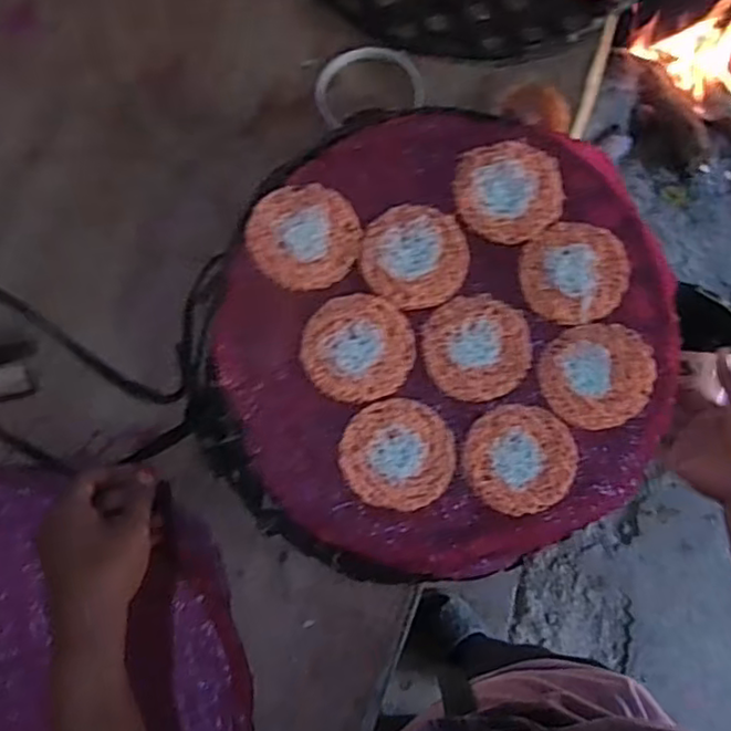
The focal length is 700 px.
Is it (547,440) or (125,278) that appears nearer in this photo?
(547,440)

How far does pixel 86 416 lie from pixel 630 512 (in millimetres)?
1150

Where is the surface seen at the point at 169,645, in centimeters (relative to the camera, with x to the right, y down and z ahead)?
(-14.0, 20.5, 51.6)

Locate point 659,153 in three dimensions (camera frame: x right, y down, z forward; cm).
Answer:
(70.0, -49.9, 164.8)

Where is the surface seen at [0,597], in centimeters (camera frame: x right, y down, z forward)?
(-26.4, 17.3, 53.8)

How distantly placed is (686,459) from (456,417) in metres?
0.20

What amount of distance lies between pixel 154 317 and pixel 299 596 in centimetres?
26.2

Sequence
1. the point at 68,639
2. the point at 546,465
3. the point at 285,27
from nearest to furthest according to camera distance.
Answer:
the point at 68,639 < the point at 546,465 < the point at 285,27

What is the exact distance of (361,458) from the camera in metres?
0.50

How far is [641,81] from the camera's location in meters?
1.57

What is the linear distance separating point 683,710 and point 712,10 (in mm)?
1468

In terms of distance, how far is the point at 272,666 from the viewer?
1.674 ft

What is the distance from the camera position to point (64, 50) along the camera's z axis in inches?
26.65

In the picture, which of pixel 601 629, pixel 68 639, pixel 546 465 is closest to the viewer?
pixel 68 639

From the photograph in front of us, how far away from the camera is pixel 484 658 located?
1114mm

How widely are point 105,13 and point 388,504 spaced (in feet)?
1.69

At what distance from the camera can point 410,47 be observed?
0.67 meters

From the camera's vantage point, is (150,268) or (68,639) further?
(150,268)

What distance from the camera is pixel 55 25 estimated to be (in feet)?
2.26

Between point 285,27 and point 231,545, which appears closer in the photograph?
point 231,545

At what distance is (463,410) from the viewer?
1.703 feet

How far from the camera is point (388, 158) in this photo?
570mm

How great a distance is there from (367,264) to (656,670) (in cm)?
116.7
